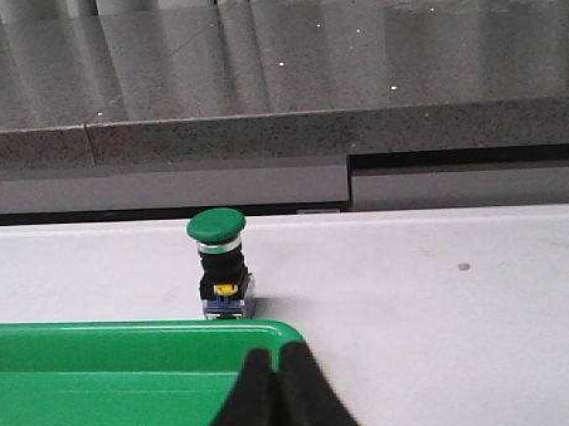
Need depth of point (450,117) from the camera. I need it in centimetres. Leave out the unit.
49.5

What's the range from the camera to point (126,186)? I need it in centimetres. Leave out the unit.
58.1

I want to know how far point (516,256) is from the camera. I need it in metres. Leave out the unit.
0.466

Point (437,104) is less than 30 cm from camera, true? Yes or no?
No.

